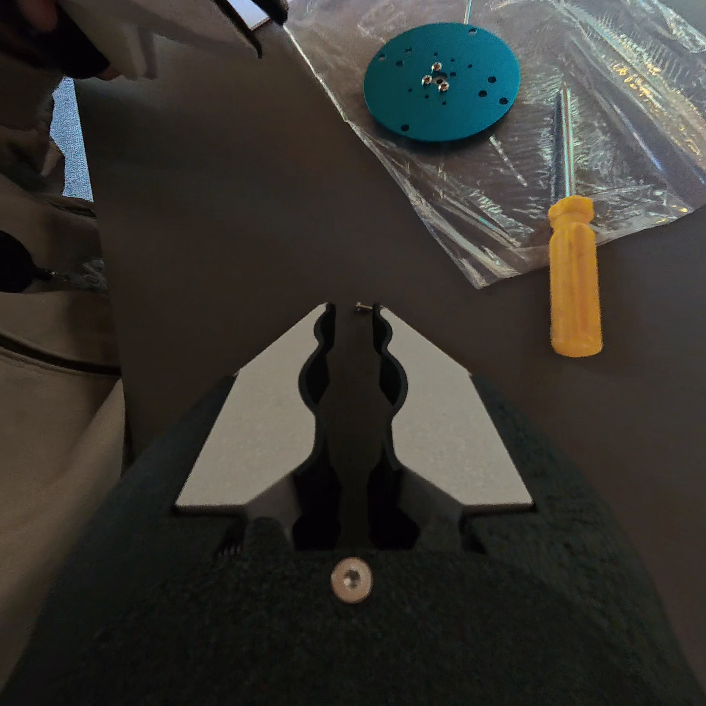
Query: Length of the straight line joining pixel column 170, row 208 and pixel column 204, row 410?
[A] 14.9 cm
[B] 5.2 cm
[C] 8.8 cm
[D] 3.1 cm
Result: A
Query: Tell me if pixel column 539, row 421 is farther away than pixel column 473, row 208.
[A] No
[B] Yes
Result: A
Query: Report the depth value at pixel column 23, row 37.
[A] 22.5 cm
[B] 13.3 cm
Result: B
Query: What's the spatial distance between pixel column 473, row 208 and pixel column 102, row 218?
[A] 93.4 cm
[B] 19.8 cm
[C] 43.0 cm
Result: B
Query: dist pixel column 539, row 421 to pixel column 23, row 37?
[A] 40.2 cm
[B] 25.4 cm
Result: B
Query: the depth at pixel column 673, row 202?
[A] 15.0 cm
[B] 8.0 cm
Result: A
